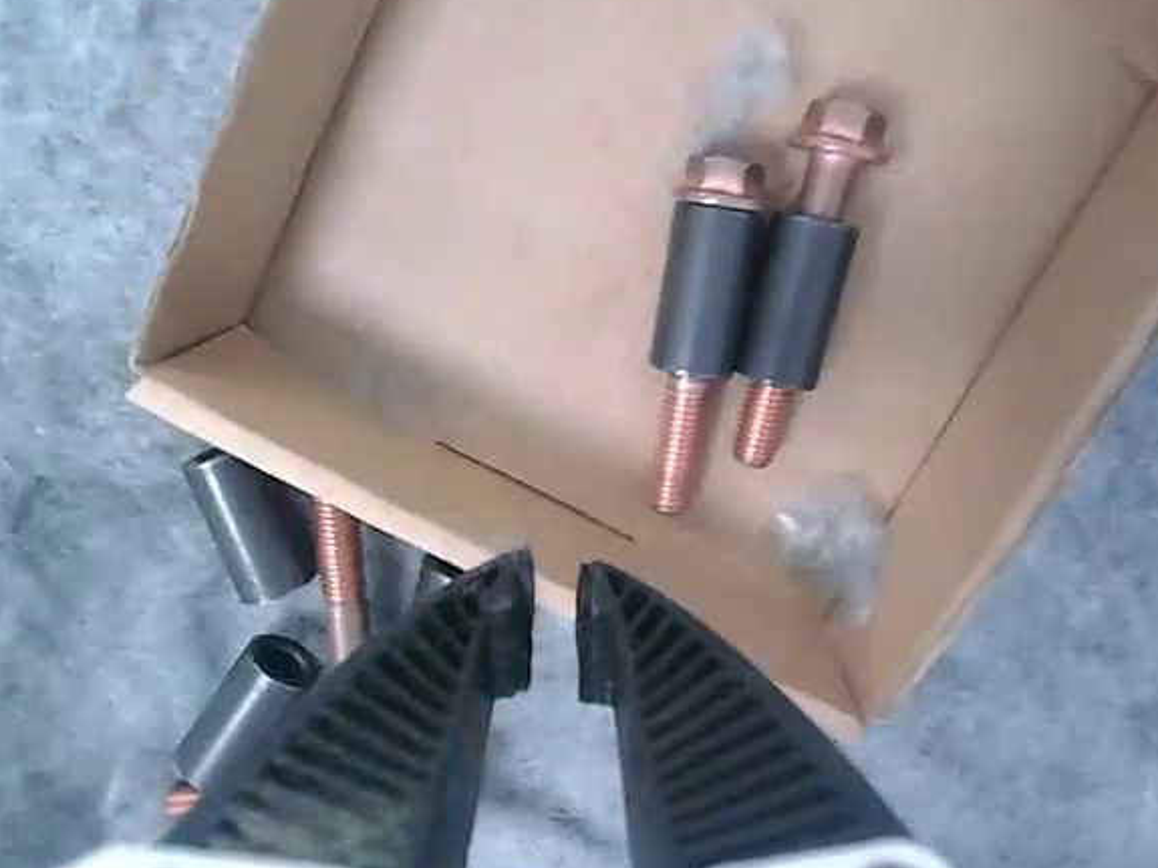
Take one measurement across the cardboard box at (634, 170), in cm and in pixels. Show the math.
Physical size ≈ 16.5 cm
Opposite edges: (270, 10), (1120, 384)
Apparent size = √((1120 - 270)² + (384 - 10)²) = 929 px
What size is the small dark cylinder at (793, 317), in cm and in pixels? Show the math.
Physical size ≈ 3.5 cm
Opposite edges: (776, 386), (818, 218)
Apparent size = √((818 - 776)² + (386 - 218)²) = 173 px
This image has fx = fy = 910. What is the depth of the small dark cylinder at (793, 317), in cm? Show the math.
Depth = focal length × physical size / apparent size = 910 × 3.5 / 173 = 18.4 cm
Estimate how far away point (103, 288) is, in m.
0.197
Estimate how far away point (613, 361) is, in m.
0.202
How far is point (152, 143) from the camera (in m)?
0.192
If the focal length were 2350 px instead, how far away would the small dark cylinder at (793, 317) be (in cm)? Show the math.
Depth = focal length × physical size / apparent size = 2350 × 3.5 / 173 = 47.5 cm
